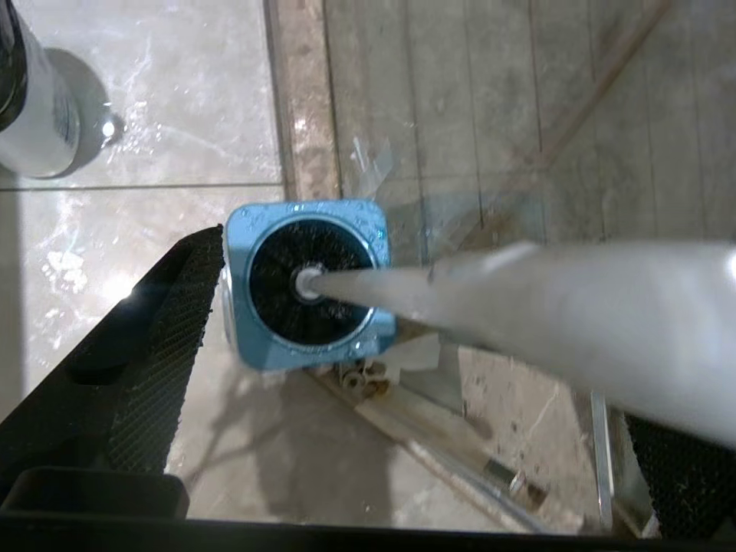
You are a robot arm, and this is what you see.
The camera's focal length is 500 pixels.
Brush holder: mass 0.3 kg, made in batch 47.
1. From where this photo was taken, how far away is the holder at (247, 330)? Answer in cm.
29.1 centimetres
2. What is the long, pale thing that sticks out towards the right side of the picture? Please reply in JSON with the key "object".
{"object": "brush handle"}
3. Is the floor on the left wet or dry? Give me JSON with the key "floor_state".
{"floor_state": "wet"}
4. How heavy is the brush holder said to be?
0.3 kg
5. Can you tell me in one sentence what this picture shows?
A black gripper is poised around a toilet brush standing in a blue holder on a wet tiled floor, with a white bottle off to the upper left.
